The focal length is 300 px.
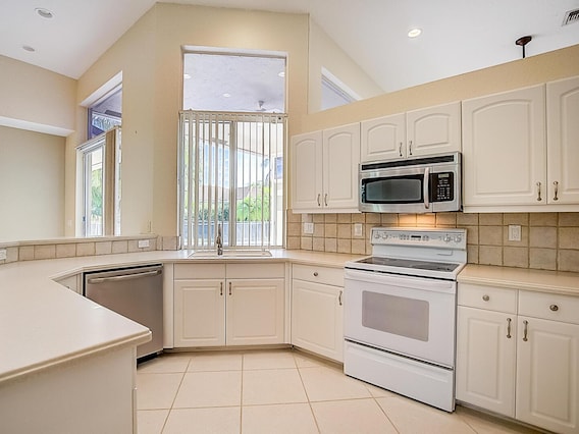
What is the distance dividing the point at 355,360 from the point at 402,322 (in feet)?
1.65

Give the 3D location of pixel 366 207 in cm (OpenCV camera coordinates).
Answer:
(64, -8, 257)

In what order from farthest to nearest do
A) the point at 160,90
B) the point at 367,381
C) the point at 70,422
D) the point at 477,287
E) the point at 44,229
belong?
1. the point at 44,229
2. the point at 160,90
3. the point at 367,381
4. the point at 477,287
5. the point at 70,422

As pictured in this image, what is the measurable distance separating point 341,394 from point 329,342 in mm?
427

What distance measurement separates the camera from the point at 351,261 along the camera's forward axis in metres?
2.44

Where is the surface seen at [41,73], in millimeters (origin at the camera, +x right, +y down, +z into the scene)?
(-3733, -2153, 4370)

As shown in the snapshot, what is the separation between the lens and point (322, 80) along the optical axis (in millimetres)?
3764

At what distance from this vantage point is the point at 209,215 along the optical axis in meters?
3.24

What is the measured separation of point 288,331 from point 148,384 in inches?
46.9

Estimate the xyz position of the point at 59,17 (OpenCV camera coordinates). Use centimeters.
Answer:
(-262, -227, 333)

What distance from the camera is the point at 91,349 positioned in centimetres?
82

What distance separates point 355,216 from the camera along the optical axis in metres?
2.93

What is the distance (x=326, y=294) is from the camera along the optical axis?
2.51 m

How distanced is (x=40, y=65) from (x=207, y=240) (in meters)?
3.93

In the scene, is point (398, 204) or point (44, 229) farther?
point (44, 229)

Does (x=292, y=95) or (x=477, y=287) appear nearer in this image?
(x=477, y=287)

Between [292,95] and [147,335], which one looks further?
[292,95]

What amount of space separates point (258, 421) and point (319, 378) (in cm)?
67

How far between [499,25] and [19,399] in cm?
466

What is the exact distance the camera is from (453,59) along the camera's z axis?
13.4 ft

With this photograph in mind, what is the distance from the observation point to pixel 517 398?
1.77 metres

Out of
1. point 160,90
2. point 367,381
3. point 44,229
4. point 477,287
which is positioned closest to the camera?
point 477,287

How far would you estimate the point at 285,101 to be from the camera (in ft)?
10.9
